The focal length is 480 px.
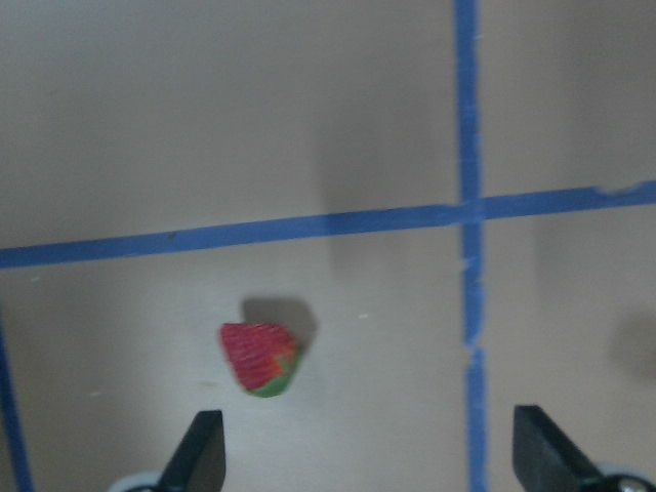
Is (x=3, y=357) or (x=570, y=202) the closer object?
(x=570, y=202)

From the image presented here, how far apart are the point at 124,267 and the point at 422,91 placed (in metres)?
0.16

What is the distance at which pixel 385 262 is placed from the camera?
0.22 metres

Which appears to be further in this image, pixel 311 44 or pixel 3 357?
pixel 3 357

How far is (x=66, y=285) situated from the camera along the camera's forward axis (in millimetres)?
232

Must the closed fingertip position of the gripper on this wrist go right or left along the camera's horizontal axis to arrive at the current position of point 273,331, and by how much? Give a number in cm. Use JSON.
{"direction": "left", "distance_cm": 3.8}

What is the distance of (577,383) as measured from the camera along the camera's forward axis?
21.8 centimetres

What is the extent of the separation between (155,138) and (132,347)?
0.336 feet

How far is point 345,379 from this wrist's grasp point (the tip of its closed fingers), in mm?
67

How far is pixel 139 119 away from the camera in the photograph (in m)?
0.22

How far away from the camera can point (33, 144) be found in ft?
0.73

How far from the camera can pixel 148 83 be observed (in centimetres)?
21.3

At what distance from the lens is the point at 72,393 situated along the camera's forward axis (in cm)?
24.2

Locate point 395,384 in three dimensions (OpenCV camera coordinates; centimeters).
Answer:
(3.1, 6.5, 22.6)

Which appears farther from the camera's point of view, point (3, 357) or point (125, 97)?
point (3, 357)

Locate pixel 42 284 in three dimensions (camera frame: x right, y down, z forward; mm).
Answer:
(-141, 18, 233)

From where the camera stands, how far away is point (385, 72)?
203 mm

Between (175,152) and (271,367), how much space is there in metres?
0.11

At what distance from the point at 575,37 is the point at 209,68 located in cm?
15.4

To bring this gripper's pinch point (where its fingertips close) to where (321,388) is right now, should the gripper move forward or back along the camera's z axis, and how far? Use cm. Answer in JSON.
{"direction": "forward", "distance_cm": 6.9}

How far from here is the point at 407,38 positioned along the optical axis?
0.20m

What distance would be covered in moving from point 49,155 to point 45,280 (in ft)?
0.20

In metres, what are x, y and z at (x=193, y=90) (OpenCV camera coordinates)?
(-0.060, -0.070, 0.211)

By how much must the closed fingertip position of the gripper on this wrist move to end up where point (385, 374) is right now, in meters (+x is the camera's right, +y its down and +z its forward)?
(0.015, 0.002, 0.065)

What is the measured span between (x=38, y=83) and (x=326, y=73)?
13.3 centimetres
